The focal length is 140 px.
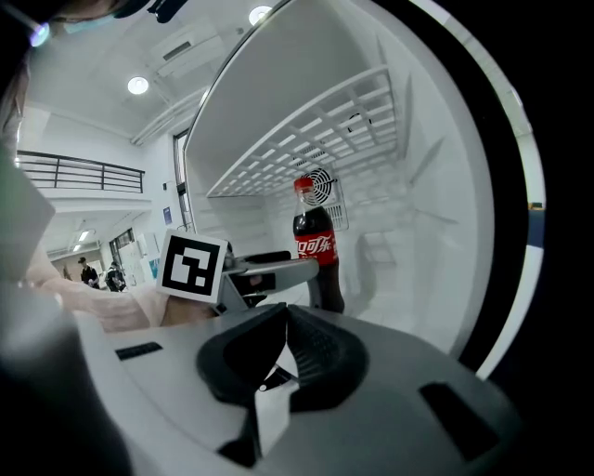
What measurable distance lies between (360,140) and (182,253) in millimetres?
261

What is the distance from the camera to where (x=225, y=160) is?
300 mm

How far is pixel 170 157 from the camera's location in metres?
2.820

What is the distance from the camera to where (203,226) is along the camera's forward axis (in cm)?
28.0

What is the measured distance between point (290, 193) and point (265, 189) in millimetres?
63

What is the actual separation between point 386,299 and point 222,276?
0.299 metres

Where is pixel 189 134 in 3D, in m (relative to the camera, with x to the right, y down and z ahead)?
(-0.208, -0.210, 0.209)

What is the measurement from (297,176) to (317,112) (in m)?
0.188

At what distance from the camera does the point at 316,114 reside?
0.107 m

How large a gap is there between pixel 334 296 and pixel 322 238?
9.7cm

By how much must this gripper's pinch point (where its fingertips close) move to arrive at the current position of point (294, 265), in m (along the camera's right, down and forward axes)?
(0.010, -0.019, 0.059)

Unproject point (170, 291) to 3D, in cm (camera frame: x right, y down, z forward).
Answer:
(-11.6, 5.1, 10.4)

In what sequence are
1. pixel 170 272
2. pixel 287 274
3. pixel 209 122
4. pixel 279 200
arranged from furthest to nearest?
pixel 279 200 → pixel 209 122 → pixel 287 274 → pixel 170 272

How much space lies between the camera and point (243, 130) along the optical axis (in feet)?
0.730

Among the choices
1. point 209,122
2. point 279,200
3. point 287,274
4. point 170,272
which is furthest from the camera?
point 279,200

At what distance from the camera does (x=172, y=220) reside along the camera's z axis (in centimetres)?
309.7

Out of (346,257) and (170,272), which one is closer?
(170,272)

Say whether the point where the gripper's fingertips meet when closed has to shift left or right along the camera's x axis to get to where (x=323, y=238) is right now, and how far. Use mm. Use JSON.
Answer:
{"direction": "right", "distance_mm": 50}

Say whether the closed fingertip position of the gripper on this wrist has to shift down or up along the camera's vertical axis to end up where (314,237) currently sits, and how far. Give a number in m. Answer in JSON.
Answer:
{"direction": "up", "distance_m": 0.053}

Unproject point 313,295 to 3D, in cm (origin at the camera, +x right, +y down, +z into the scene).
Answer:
(3.5, 9.3, 21.5)

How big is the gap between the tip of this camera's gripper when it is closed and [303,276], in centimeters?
6.9

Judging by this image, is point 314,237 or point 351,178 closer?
point 314,237

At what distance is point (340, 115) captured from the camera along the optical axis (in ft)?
0.365

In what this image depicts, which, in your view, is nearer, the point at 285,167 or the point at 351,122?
the point at 351,122

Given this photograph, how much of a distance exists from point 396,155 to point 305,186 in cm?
16.7

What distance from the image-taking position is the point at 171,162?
287.0 cm

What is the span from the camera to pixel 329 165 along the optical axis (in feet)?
0.841
